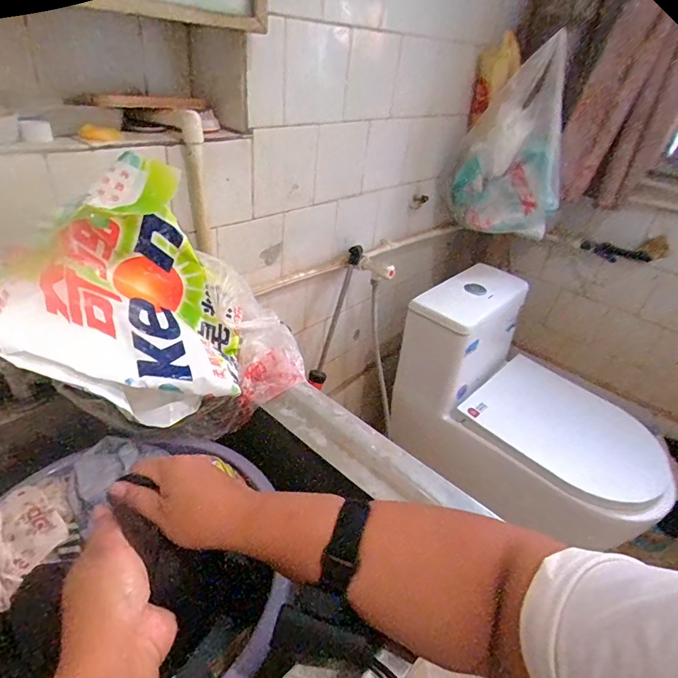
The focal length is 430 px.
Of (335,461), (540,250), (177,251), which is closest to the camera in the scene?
(335,461)

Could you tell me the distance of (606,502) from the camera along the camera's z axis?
928 millimetres

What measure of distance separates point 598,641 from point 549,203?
0.90 meters

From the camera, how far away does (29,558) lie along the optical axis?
0.42 meters

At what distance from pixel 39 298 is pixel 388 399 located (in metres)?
0.82

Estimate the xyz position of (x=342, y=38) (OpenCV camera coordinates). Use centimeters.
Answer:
(0.6, -47.6, 68.2)

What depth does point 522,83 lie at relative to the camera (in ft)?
2.75

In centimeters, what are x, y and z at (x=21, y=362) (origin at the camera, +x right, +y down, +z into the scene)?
(-29.1, 2.2, 39.5)

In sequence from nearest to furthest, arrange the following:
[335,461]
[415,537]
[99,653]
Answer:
[99,653] < [415,537] < [335,461]

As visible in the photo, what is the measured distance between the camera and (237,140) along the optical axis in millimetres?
648

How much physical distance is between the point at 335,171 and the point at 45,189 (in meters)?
0.49

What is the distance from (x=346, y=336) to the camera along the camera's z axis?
1180 millimetres

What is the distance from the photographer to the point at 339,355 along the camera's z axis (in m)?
1.21

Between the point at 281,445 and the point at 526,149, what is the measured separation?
769mm

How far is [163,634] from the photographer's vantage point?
0.975ft

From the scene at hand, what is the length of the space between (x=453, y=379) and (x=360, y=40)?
70.5cm

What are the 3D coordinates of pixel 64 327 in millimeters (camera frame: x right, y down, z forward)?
(-280, -12, 440)

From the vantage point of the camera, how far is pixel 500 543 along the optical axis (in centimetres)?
34.3

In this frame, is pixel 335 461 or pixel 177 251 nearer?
pixel 335 461

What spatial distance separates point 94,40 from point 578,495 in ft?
3.83

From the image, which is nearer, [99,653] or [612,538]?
[99,653]

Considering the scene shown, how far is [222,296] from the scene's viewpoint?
1.919 ft

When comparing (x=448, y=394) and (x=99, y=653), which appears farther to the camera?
(x=448, y=394)
